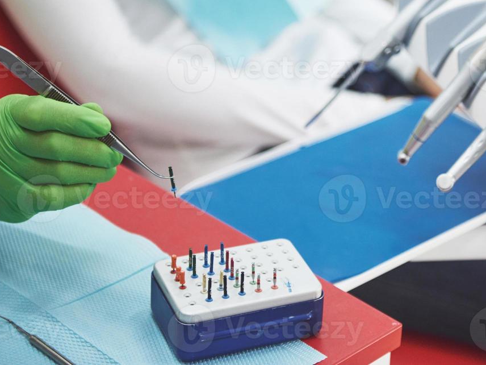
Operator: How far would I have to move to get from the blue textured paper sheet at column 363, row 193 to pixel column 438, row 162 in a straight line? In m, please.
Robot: 0.077 metres
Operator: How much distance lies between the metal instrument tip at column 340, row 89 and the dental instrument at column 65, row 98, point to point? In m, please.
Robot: 0.246 metres
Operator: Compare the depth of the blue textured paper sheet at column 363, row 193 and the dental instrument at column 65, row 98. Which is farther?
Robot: the blue textured paper sheet
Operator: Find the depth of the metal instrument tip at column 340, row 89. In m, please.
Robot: 0.925 metres
